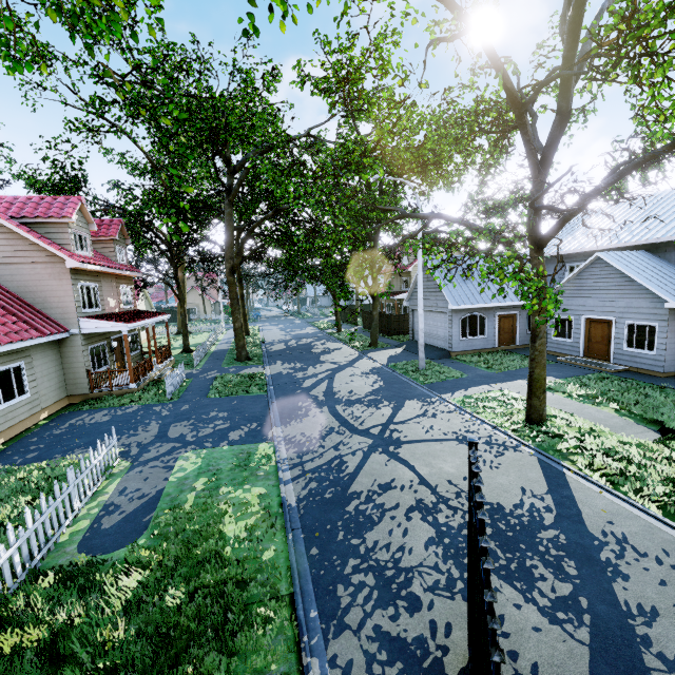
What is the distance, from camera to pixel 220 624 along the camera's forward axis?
4.96 m

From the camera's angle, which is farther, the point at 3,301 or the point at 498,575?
the point at 3,301

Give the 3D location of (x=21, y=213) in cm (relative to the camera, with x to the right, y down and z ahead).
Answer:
(-1370, -538, 1464)

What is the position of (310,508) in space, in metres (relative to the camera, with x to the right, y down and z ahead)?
(-0.60, 3.81, 7.50)

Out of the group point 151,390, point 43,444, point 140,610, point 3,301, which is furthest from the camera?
point 151,390

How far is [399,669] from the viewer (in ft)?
14.0

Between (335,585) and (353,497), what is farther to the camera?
(353,497)

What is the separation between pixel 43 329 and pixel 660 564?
1931cm

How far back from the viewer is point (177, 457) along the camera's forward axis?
392 inches

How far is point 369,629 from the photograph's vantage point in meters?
4.78

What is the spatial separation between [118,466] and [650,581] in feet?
39.0

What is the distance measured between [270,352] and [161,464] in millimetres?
17819

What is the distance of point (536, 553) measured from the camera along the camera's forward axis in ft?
19.5

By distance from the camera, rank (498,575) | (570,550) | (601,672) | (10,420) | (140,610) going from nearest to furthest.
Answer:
(601,672), (140,610), (498,575), (570,550), (10,420)

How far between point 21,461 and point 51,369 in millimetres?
5886

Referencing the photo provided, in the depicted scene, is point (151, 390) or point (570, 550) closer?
point (570, 550)

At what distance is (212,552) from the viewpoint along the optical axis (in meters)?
6.28

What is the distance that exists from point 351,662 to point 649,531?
19.8 feet

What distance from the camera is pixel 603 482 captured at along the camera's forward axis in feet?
25.5

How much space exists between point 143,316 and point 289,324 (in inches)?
1225

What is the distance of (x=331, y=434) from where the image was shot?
37.0ft

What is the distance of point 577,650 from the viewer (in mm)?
4359

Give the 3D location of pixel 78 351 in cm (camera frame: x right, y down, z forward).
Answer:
(-1181, 65, 1540)
